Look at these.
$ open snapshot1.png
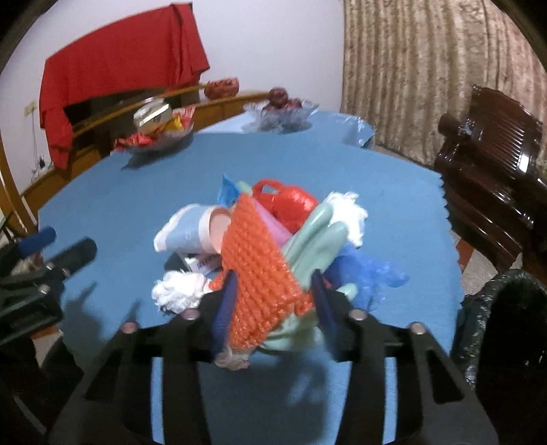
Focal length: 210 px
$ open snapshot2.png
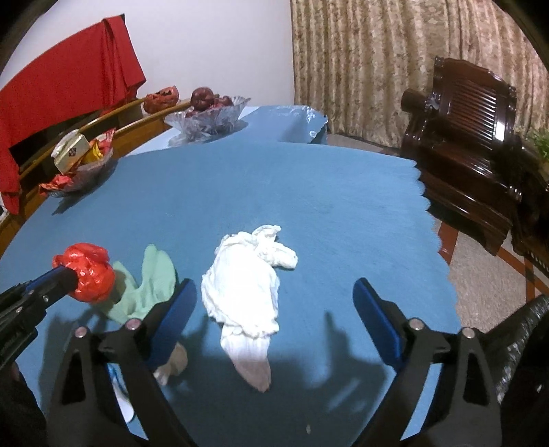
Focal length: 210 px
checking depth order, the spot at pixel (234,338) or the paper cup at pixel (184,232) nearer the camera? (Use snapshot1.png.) The spot at pixel (234,338)
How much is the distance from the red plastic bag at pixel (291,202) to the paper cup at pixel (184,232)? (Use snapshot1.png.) Around 11.2cm
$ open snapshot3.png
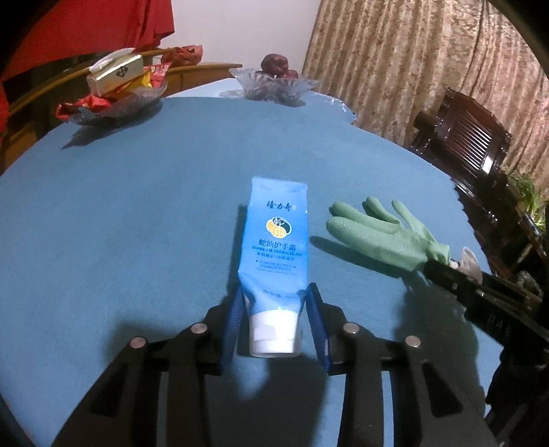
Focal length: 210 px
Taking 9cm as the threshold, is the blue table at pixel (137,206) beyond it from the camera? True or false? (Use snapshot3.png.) True
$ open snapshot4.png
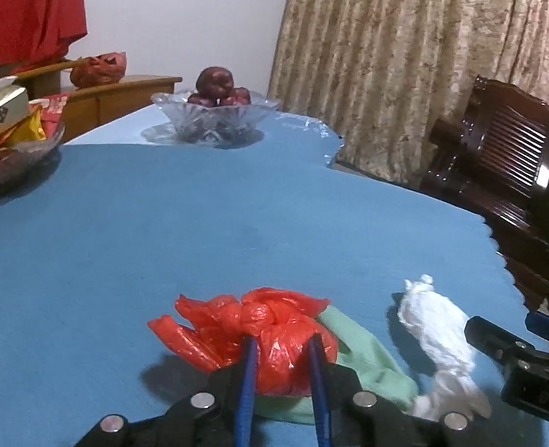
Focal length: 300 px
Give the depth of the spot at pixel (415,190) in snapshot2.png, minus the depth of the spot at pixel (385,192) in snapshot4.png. -17.3cm
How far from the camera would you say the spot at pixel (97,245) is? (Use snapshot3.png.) Around 14.2cm
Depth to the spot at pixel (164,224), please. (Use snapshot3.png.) Around 17.2cm
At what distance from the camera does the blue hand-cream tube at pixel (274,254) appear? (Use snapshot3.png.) Around 13.5cm
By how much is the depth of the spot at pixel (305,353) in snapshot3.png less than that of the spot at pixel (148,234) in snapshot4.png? 16.7cm
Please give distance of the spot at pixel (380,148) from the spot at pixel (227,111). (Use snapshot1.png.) Around 159.9cm
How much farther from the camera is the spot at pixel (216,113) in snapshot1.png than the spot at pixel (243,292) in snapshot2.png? 106.2cm
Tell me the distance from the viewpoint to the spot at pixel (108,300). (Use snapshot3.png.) Around 11.5cm
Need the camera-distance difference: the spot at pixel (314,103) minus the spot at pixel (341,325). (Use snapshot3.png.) Around 53.5cm
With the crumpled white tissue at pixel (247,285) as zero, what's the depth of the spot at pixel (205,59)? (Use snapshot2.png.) Around 111.9cm
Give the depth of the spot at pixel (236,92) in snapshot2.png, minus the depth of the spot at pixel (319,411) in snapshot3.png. 155.4cm
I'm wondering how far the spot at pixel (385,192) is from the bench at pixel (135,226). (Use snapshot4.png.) Around 34.9cm
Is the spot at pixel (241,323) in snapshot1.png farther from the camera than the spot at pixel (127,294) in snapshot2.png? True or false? False
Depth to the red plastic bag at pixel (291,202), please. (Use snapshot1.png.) Around 20.8cm
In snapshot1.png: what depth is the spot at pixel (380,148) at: Around 192.6cm
